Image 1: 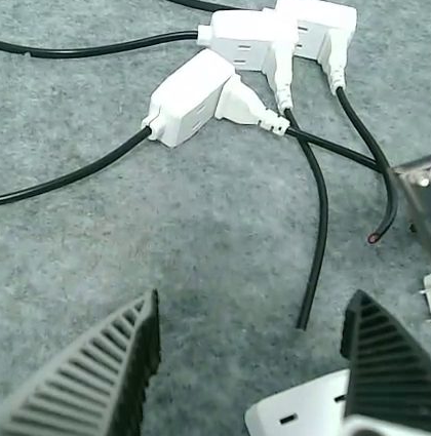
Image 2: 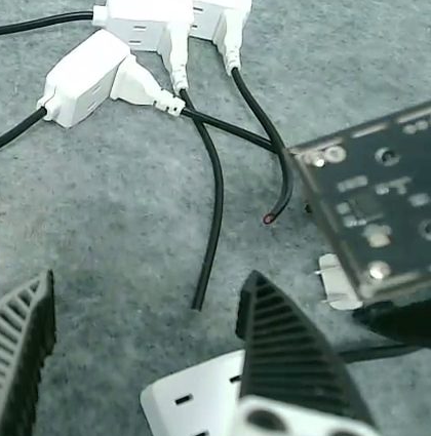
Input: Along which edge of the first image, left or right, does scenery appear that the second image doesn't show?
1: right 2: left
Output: 2
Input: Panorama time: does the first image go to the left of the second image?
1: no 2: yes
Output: 2
